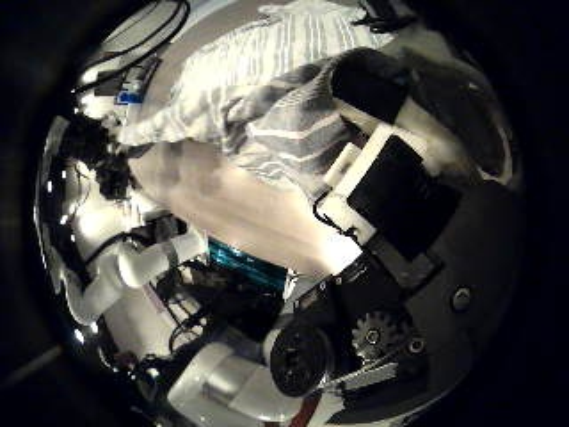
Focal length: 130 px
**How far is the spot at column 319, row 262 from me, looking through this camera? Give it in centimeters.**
22.1

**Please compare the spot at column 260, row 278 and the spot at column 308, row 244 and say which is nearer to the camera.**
spot at column 308, row 244

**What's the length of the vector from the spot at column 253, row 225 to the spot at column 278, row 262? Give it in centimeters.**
8.9

